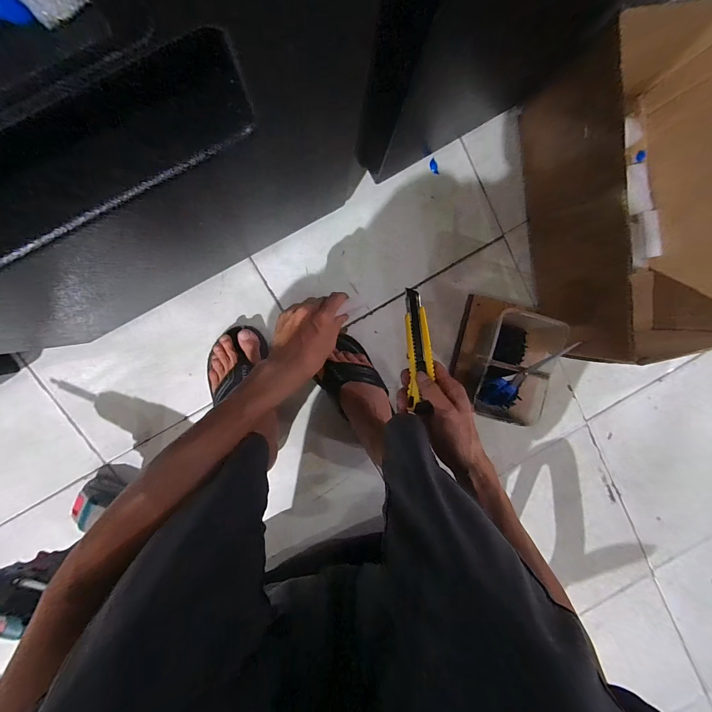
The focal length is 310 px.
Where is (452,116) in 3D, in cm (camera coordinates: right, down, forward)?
(15.4, -38.1, 48.8)

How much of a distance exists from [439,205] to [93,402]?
26.41 inches

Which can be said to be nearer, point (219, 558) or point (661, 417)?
point (219, 558)

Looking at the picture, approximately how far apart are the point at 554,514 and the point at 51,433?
921 millimetres

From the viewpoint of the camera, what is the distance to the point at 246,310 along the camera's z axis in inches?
20.38

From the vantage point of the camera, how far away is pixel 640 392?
0.599m

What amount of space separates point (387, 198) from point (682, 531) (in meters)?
0.913

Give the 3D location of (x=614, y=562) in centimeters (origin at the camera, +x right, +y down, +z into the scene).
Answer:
(53.6, 42.9, 63.6)

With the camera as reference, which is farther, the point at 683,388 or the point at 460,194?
the point at 683,388

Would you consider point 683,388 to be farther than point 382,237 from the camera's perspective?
Yes

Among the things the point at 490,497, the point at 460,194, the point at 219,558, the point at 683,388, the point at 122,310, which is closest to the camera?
the point at 219,558

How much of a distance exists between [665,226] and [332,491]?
817mm

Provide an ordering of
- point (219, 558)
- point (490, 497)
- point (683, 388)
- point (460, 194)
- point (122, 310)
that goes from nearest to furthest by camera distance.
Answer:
point (219, 558)
point (490, 497)
point (122, 310)
point (460, 194)
point (683, 388)

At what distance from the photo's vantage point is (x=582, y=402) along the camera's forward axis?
59.0 cm

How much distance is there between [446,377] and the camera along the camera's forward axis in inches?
15.14

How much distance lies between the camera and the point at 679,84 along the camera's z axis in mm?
477

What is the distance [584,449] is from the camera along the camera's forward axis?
1.983 feet

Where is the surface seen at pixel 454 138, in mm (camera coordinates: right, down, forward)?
(160, -355, 500)

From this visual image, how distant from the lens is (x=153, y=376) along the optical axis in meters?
0.520

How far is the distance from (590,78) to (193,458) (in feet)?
2.140

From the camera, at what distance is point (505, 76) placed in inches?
18.78

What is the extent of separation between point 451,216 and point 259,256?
33.4cm

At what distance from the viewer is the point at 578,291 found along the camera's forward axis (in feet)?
1.522
